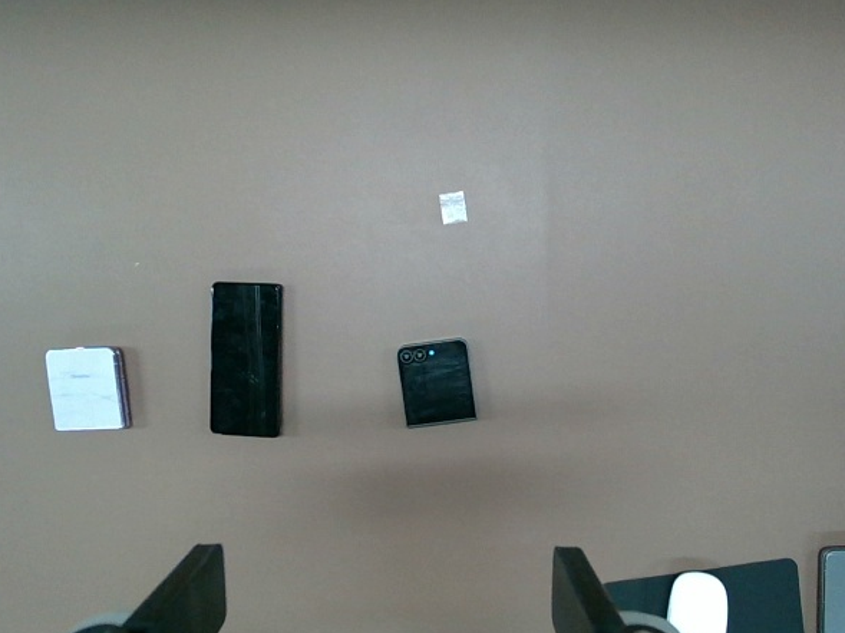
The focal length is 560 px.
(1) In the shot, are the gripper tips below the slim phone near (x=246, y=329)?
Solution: yes
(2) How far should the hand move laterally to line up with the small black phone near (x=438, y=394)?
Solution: right 2 centimetres
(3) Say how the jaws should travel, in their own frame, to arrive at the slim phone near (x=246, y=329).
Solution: left 17 centimetres, then up 5 centimetres, then forward 40 centimetres
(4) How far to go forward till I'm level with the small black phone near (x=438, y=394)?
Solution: ~40 centimetres
